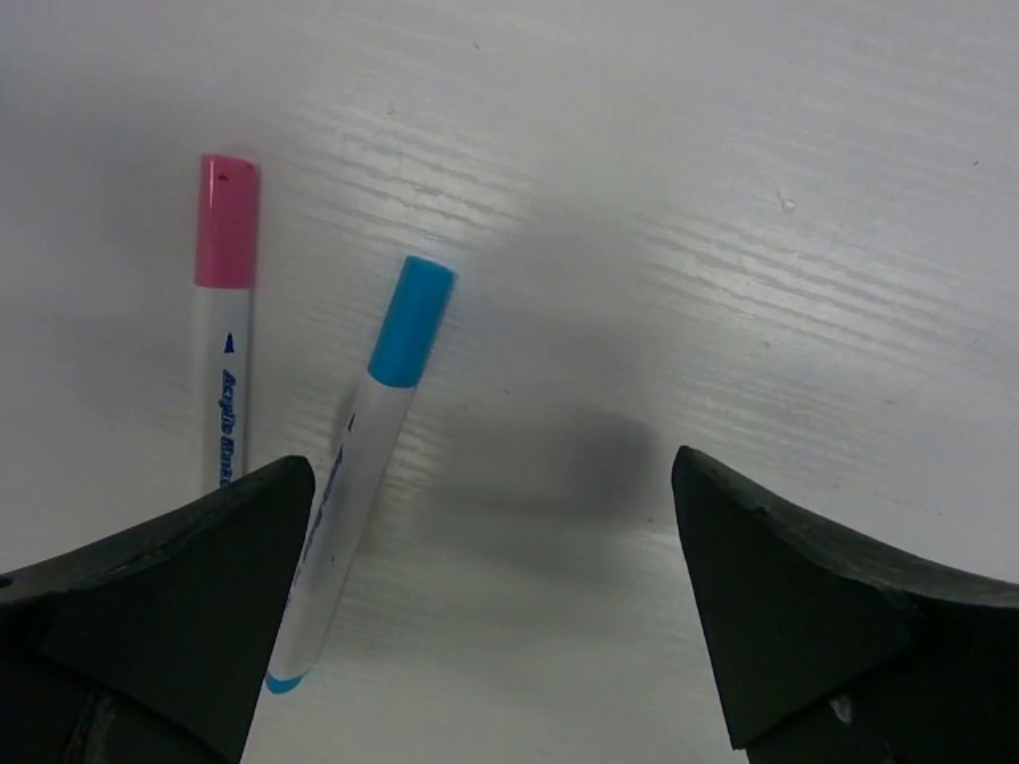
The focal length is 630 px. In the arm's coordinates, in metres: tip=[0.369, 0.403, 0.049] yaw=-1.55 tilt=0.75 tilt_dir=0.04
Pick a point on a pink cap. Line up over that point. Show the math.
Pink cap: pixel (228, 199)
Going straight down, the gripper lands at: (493, 455)
Gap right in the picture ~ -0.060 m
Gap up in the picture ~ 0.062 m
Picture right, in the arm's axes = (cos(yaw), sin(yaw)) = (cos(-1.55), sin(-1.55)) = (0.021, -1.000)
Picture up, in the arm's axes = (-sin(yaw), cos(yaw)) = (1.000, 0.021)
Move = gap right * picture right + gap up * picture up = -0.060 * (0.021, -1.000) + 0.062 * (1.000, 0.021) = (0.061, 0.061) m
New position = tip + move = (0.369, 0.403) + (0.061, 0.061) = (0.430, 0.464) m
Length of the move = sqrt(0.061**2 + 0.061**2) = 0.086 m
Lined up to begin with (within 0.02 m)? 0.086 >= 0.02, so no
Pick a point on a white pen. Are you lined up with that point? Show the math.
White pen: pixel (419, 301)
Going straight down, the gripper lands at: (493, 455)
Gap right in the picture ~ -0.016 m
Gap up in the picture ~ 0.038 m
Picture right, in the arm's axes = (cos(yaw), sin(yaw)) = (cos(-1.55), sin(-1.55)) = (0.021, -1.000)
Picture up, in the arm's axes = (-sin(yaw), cos(yaw)) = (1.000, 0.021)
Move = gap right * picture right + gap up * picture up = -0.016 * (0.021, -1.000) + 0.038 * (1.000, 0.021) = (0.038, 0.017) m
New position = tip + move = (0.369, 0.403) + (0.038, 0.017) = (0.407, 0.420) m
Length of the move = sqrt(0.038**2 + 0.017**2) = 0.042 m
Lined up (within 0.02 m)? 0.042 >= 0.02, so no
